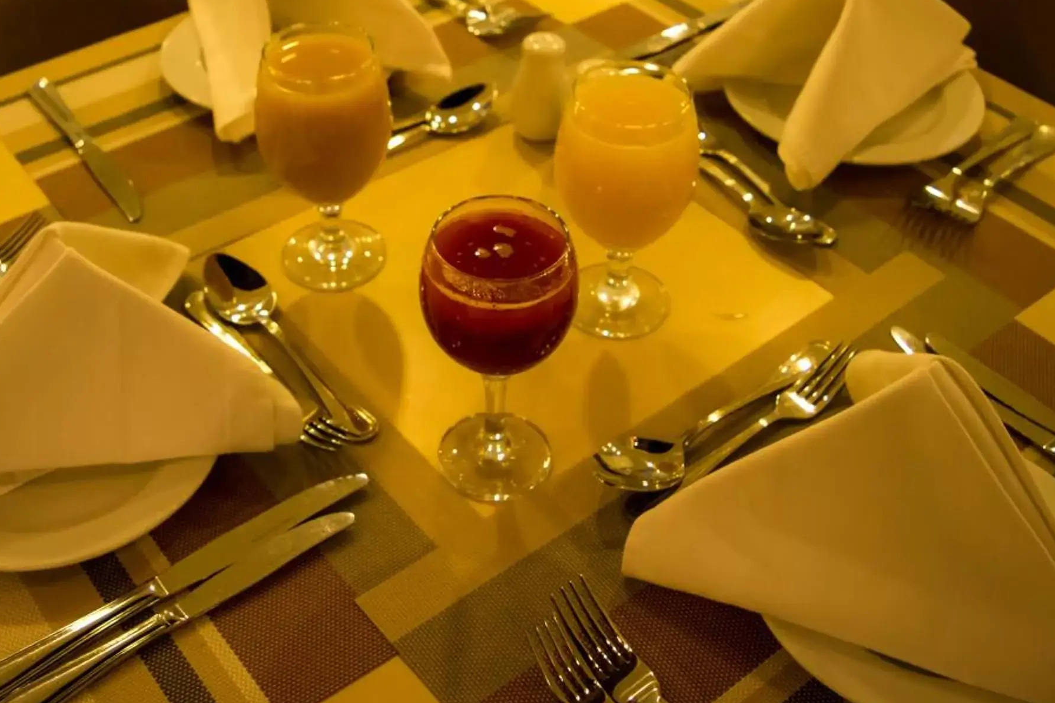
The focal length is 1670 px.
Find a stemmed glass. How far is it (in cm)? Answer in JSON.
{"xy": [496, 330], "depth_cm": 76.5}
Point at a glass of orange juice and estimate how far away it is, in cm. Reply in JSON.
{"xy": [626, 186], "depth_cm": 85.9}
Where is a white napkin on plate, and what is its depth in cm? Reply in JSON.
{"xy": [909, 549], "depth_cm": 71.8}
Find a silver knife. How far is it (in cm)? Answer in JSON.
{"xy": [158, 584], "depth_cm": 75.9}
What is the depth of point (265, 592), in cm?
76.5
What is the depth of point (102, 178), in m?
0.997
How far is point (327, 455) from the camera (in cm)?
82.9
